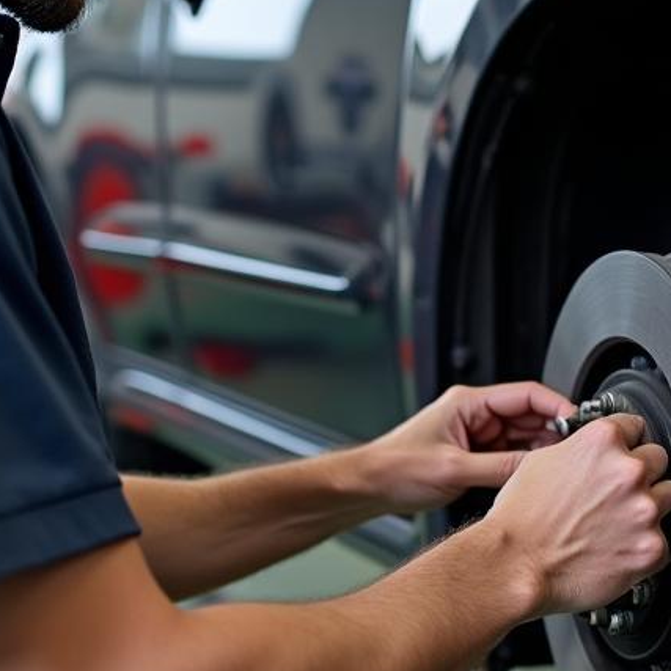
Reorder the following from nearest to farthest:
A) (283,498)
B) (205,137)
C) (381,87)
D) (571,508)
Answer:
1. (571,508)
2. (283,498)
3. (381,87)
4. (205,137)

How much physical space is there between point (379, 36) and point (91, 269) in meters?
1.06

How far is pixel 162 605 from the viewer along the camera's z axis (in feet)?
2.59

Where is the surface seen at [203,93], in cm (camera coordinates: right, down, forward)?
(-15, -28, 214)

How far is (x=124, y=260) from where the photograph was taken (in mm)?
2485

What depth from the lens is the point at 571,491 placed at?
1.03 m

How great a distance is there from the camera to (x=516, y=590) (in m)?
0.98

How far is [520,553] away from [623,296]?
0.79 ft

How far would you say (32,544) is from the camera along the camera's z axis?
0.72 meters

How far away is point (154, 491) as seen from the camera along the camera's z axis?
1318 millimetres

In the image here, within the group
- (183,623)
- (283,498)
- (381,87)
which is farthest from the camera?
(381,87)

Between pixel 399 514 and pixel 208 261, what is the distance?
2.65 ft

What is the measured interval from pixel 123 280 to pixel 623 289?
143 cm

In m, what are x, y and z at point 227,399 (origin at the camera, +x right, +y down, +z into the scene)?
(-0.13, 0.07, 2.22)

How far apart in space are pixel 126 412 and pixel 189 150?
571 mm

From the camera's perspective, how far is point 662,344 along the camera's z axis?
44.0 inches

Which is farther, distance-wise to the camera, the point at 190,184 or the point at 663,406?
the point at 190,184

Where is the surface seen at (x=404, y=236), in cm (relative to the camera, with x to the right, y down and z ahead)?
(6, -8, 157)

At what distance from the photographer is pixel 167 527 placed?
1.30 meters

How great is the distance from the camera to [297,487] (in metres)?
1.35

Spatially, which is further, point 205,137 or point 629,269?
point 205,137

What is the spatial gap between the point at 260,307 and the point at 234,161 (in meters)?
0.16
